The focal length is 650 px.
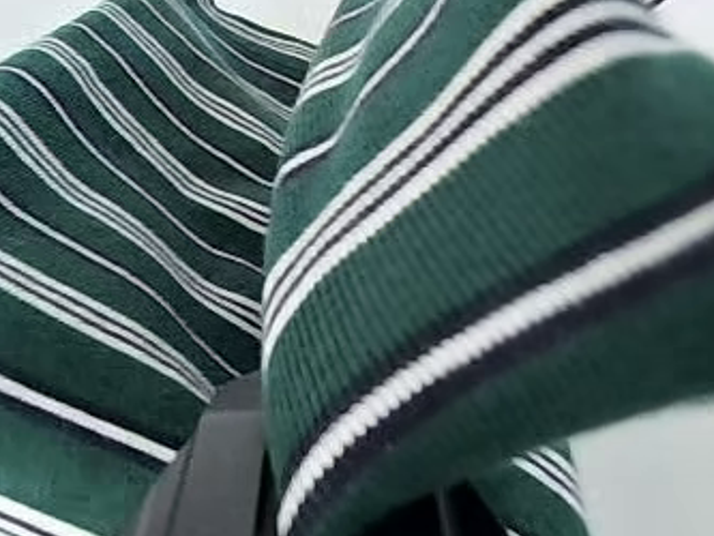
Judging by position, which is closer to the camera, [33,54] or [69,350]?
[69,350]

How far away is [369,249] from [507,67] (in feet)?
0.070

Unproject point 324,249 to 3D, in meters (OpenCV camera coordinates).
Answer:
(-0.004, -0.002, 0.071)

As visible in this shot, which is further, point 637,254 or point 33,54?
point 33,54

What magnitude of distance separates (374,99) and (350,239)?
0.023 m

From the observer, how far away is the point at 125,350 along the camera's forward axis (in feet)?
0.427

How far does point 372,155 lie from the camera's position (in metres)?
0.075

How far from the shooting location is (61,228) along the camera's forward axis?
0.149 meters

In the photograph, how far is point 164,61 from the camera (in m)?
0.225

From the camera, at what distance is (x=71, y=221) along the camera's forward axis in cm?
15.3

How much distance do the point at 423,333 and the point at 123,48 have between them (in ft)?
0.642

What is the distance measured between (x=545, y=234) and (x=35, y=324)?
0.342 feet

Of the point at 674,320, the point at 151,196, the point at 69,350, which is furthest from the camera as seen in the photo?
the point at 151,196

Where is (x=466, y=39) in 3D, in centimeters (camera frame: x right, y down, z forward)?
(1.1, -2.4, 7.3)

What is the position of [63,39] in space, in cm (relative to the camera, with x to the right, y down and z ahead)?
(-8.8, -6.7, 20.1)

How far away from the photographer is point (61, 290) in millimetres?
135

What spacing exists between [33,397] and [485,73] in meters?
0.095

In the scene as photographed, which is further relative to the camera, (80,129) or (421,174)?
(80,129)

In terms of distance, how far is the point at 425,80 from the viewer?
2.94 inches

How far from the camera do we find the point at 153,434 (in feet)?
0.381

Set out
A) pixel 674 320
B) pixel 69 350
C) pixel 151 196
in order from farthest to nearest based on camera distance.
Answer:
pixel 151 196 → pixel 69 350 → pixel 674 320

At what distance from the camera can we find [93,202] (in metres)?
0.163

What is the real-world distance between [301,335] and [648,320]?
0.106 ft
